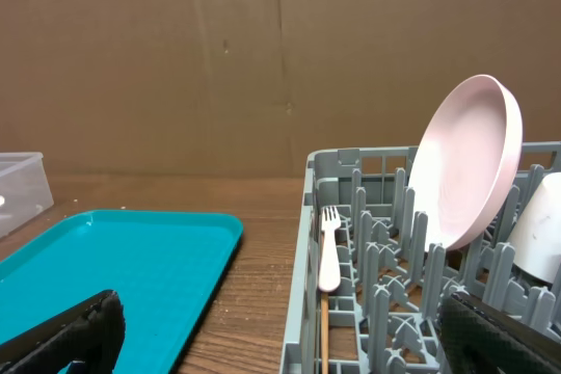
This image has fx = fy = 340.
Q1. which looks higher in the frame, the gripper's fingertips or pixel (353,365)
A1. The gripper's fingertips are higher in the frame.

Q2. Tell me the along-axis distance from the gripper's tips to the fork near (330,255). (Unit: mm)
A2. About 231 mm along the axis.

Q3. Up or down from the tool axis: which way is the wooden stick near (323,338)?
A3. Shift down.

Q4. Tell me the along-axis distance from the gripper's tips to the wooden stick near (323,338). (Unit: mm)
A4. About 133 mm along the axis.

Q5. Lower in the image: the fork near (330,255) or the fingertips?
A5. In the image, the fingertips appear lower than the fork near (330,255).

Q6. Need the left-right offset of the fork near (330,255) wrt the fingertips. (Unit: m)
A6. Probably 0.05 m right.

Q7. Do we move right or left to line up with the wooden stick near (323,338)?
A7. Hmm, right.

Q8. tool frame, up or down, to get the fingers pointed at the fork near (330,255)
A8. It's down in the gripper's frame.

